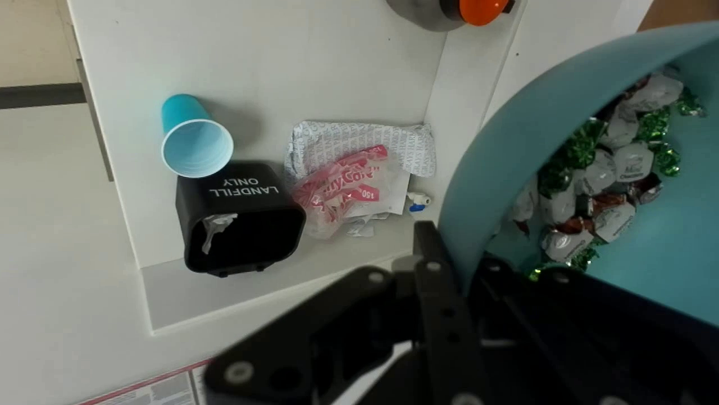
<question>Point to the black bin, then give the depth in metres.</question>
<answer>(x=241, y=225), 0.77 m</answer>
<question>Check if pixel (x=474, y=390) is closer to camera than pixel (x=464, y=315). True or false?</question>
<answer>True.</answer>
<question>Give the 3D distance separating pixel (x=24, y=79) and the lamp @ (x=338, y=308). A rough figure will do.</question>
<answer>I can't spot any lamp.</answer>
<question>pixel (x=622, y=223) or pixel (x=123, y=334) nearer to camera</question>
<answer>Pixel (x=622, y=223).</answer>
